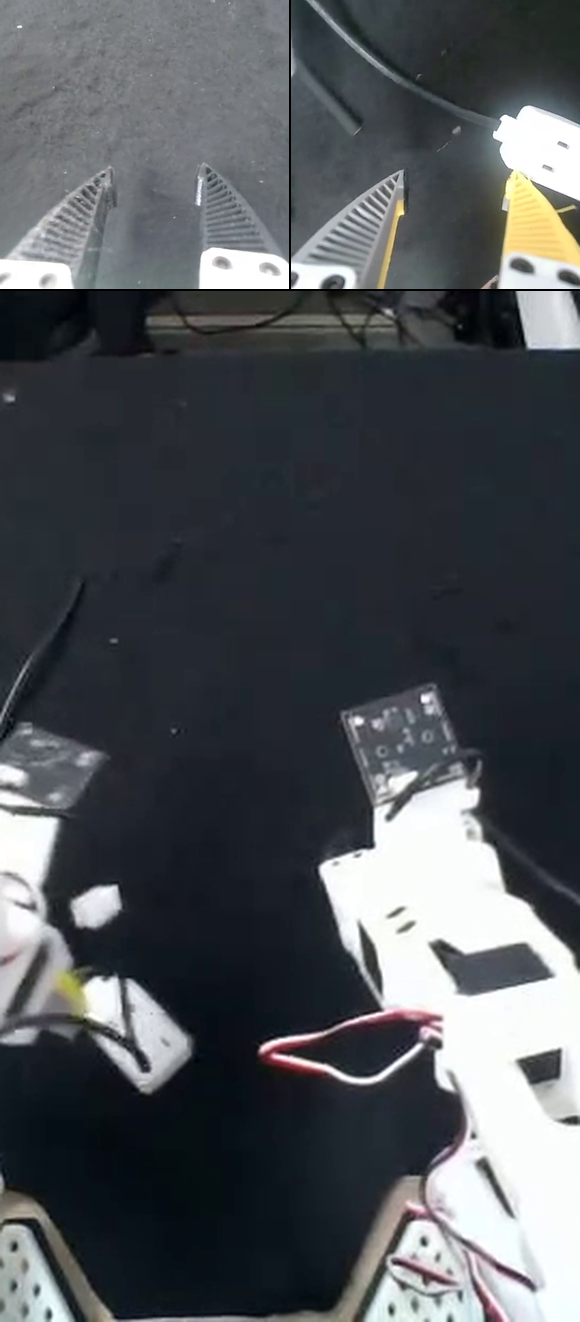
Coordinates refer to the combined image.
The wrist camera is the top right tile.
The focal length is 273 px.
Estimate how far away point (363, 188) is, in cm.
14.8
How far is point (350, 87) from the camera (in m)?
0.13
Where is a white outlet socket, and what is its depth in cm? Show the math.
Pixel: (562, 159)
Edges: (545, 186), (573, 122)
Apparent size = √((573 - 545)² + (186 - 122)²) = 70 px
Physical size ≈ 3.3 cm
Depth = focal length × physical size / apparent size = 273 × 3.3 / 70 = 12.9 cm
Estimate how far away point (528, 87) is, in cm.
12.9
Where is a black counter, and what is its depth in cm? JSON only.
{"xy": [447, 36], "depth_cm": 12.2}
